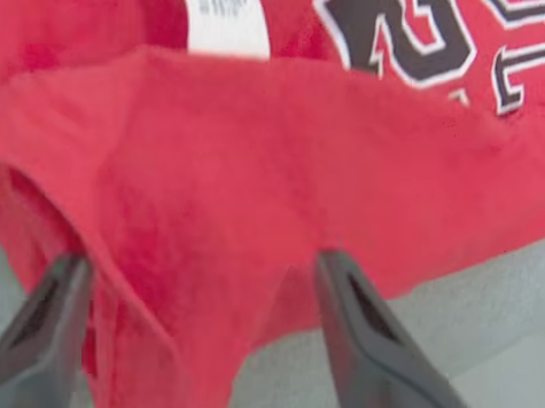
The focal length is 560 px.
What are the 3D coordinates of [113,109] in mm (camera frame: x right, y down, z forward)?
(-34, -20, 117)

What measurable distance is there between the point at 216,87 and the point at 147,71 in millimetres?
18

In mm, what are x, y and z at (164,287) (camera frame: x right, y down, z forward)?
(-26, 20, 133)

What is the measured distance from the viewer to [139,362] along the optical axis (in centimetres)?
13.2

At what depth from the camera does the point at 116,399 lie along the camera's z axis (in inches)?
5.19

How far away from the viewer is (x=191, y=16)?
13.5 centimetres

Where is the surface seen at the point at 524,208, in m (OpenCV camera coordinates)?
(0.096, 0.001, 0.235)

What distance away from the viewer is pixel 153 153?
0.127 m

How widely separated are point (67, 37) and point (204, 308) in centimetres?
7.2

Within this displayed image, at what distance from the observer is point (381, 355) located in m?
0.080

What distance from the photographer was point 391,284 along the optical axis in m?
0.195

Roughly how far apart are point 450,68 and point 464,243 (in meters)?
0.064

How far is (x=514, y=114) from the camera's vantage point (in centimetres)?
24.1

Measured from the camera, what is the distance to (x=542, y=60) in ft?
0.843

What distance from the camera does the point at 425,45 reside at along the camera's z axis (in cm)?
20.5
